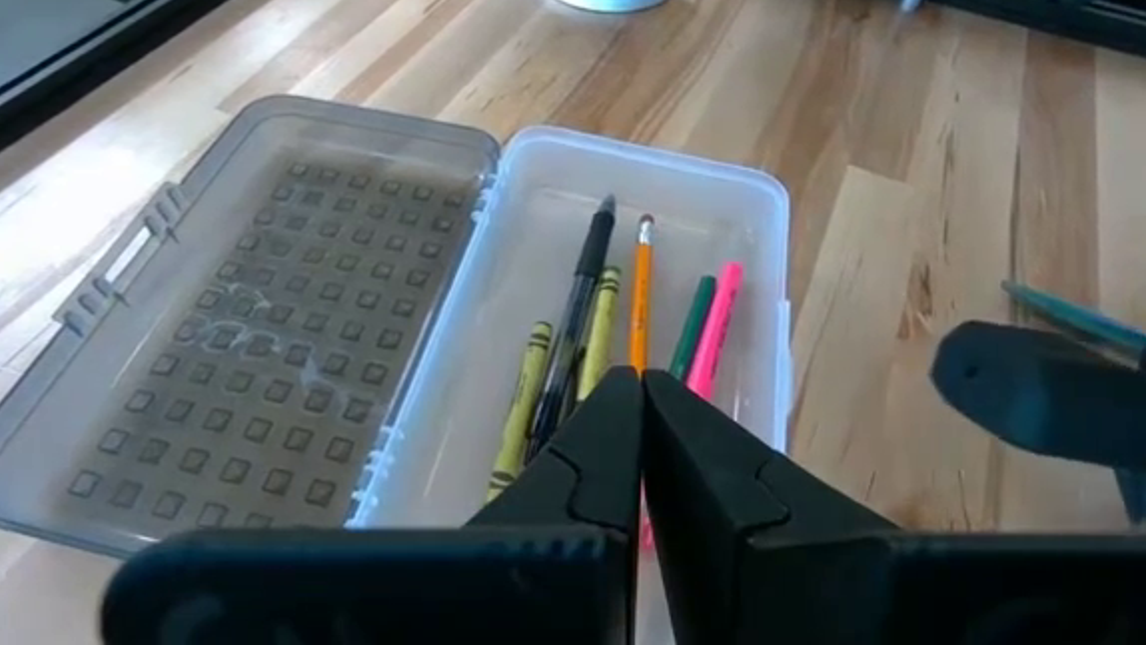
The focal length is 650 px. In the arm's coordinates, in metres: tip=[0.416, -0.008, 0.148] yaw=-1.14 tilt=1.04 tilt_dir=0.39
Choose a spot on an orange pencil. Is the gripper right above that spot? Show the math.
Orange pencil: at (637, 336)
Spot straight below the gripper: (591, 612)
Error right in the image ≈ 0.020 m
Error up in the image ≈ 0.108 m
Image right, in the arm's axes = (cos(yaw), sin(yaw)) = (cos(-1.14), sin(-1.14)) = (0.418, -0.909)
Image up, in the arm's axes = (-sin(yaw), cos(yaw)) = (0.909, 0.418)
Move = error right · image right + error up · image up = 0.020 · (0.418, -0.909) + 0.108 · (0.909, 0.418) = (0.107, 0.027) m
New position = tip + move = (0.416, -0.008) + (0.107, 0.027) = (0.523, 0.019) m
Length of the move = √(0.107² + 0.027²) = 0.110 m
Lined up (within 0.02 m)? 0.110 ≥ 0.02, so no
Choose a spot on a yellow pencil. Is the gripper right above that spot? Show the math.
Yellow pencil: at (528, 392)
Spot straight below the gripper: (591, 612)
Error right in the image ≈ -0.026 m
Error up in the image ≈ 0.080 m
Image right, in the arm's axes = (cos(yaw), sin(yaw)) = (cos(-1.14), sin(-1.14)) = (0.418, -0.909)
Image up, in the arm's axes = (-sin(yaw), cos(yaw)) = (0.909, 0.418)
Move = error right · image right + error up · image up = -0.026 · (0.418, -0.909) + 0.080 · (0.909, 0.418) = (0.062, 0.057) m
New position = tip + move = (0.416, -0.008) + (0.062, 0.057) = (0.478, 0.049) m
Length of the move = √(0.062² + 0.057²) = 0.084 m
Lined up (within 0.02 m)? 0.084 ≥ 0.02, so no
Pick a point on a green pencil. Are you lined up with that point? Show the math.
Green pencil: at (699, 304)
Spot straight below the gripper: (591, 612)
Error right in the image ≈ 0.048 m
Error up in the image ≈ 0.126 m
Image right, in the arm's axes = (cos(yaw), sin(yaw)) = (cos(-1.14), sin(-1.14)) = (0.418, -0.909)
Image up, in the arm's axes = (-sin(yaw), cos(yaw)) = (0.909, 0.418)
Move = error right · image right + error up · image up = 0.048 · (0.418, -0.909) + 0.126 · (0.909, 0.418) = (0.135, 0.009) m
New position = tip + move = (0.416, -0.008) + (0.135, 0.009) = (0.551, 0.001) m
Length of the move = √(0.135² + 0.009²) = 0.135 m
Lined up (within 0.02 m)? 0.135 ≥ 0.02, so no
